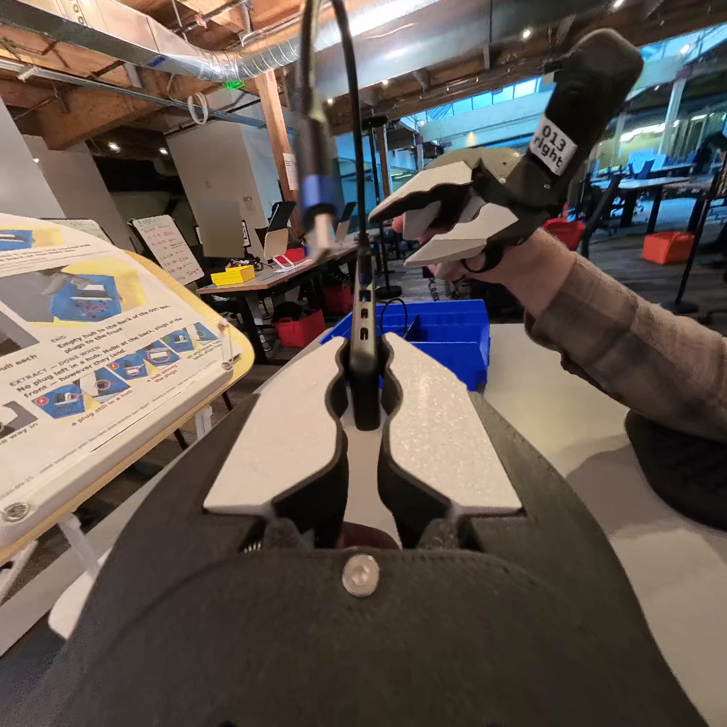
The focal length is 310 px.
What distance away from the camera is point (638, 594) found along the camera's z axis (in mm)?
247

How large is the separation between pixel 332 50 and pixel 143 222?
153.51 inches

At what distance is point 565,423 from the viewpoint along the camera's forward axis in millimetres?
426

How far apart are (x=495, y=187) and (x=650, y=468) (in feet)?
1.099

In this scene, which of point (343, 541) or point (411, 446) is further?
point (343, 541)

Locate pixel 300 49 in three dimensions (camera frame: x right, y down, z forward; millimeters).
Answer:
(-19, -92, 90)

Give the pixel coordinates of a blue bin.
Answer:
[444,338]

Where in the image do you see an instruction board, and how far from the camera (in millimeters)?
[98,334], 299 millimeters

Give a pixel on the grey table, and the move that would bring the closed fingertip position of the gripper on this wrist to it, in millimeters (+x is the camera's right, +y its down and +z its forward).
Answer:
(551, 413), offset (275, 84, 306)

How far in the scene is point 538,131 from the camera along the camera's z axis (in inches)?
9.74

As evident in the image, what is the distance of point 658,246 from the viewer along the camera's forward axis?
11.362 ft

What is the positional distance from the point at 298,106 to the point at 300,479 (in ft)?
0.368

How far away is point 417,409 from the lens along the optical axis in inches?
3.42

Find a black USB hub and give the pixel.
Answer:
(364,314)

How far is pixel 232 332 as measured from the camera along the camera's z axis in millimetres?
406

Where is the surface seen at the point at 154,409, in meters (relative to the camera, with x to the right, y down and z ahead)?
(-0.187, 0.041, 0.274)

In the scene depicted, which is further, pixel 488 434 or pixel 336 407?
pixel 336 407

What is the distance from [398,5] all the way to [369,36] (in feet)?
2.486

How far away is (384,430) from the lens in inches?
3.18

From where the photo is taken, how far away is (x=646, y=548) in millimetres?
275

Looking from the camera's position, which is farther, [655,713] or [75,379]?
[75,379]

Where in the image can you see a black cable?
(358,158)
